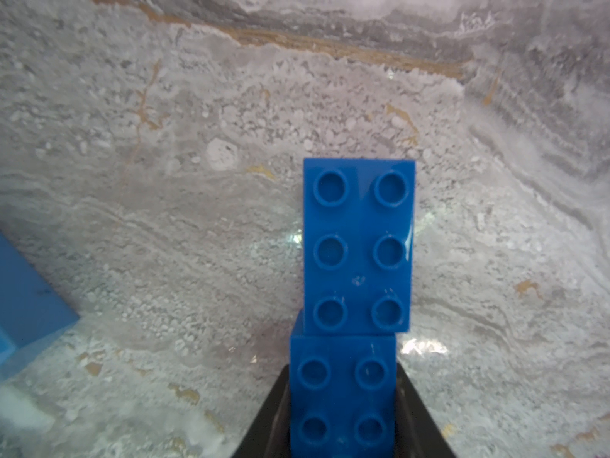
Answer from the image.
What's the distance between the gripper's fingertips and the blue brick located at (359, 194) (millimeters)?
64mm

